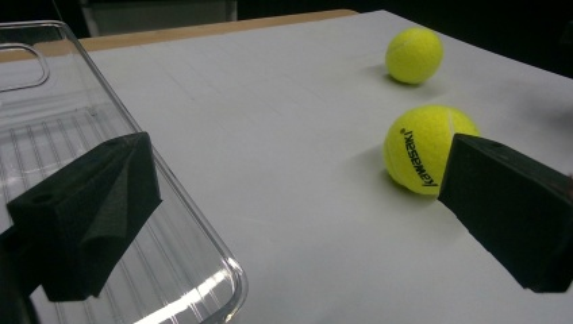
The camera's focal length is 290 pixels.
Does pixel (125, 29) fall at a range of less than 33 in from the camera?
No.
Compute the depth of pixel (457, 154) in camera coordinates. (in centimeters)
8.5 cm.
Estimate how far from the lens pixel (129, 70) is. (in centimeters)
32.5 cm.
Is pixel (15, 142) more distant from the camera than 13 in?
No.
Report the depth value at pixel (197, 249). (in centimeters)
17.1 cm.
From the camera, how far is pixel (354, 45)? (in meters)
0.485 m.
